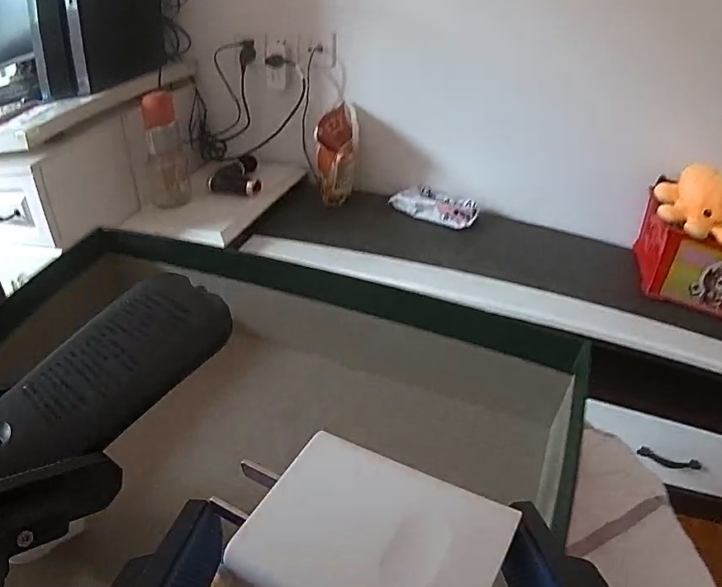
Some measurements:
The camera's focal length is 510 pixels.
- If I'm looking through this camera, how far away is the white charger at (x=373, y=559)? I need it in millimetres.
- 84 millimetres
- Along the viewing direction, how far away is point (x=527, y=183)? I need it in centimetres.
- 109.9 centimetres
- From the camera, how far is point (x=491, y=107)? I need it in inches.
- 40.7 inches
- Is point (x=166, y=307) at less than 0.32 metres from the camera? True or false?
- True
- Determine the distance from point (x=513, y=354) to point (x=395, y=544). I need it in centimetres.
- 14.8 centimetres
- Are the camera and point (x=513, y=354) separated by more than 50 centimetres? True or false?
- False
